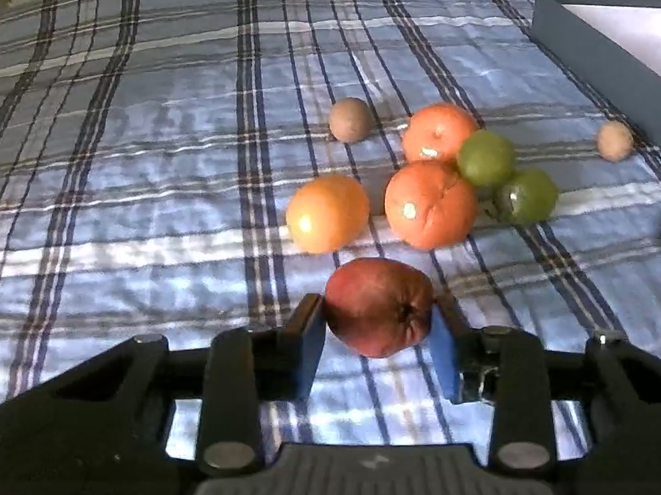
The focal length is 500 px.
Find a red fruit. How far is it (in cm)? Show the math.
Position in the image: (376, 303)
Edge pixels: (372, 357), (382, 258)
Size in the image = √((382 − 372)² + (357 − 258)²) = 100 px
Real size ≈ 2.9 cm
Depth = focal length × real size / size in the image = 500 × 2.9 / 100 = 14.5 cm
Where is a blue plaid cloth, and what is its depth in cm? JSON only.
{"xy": [113, 146], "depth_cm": 26.7}
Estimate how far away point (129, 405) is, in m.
0.067
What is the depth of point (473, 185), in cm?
21.5
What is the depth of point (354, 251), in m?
0.218
